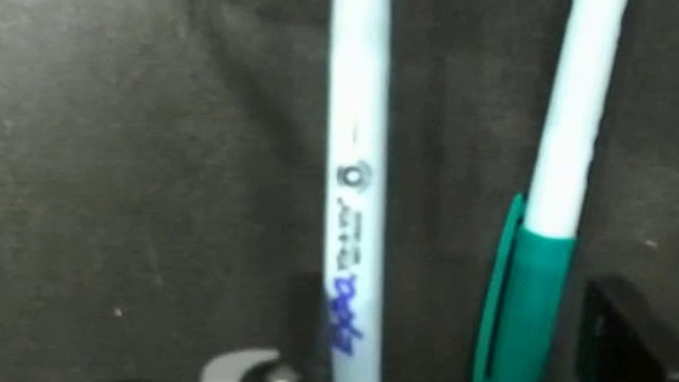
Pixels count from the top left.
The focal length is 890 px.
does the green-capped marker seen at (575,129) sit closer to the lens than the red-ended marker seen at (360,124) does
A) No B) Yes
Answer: A)
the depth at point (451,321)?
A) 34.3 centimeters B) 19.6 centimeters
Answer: B)
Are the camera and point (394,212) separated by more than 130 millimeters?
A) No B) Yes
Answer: B)
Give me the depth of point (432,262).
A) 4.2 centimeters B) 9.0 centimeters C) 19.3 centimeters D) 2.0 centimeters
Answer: C)
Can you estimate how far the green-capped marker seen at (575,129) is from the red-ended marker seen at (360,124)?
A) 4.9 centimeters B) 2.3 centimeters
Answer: A)
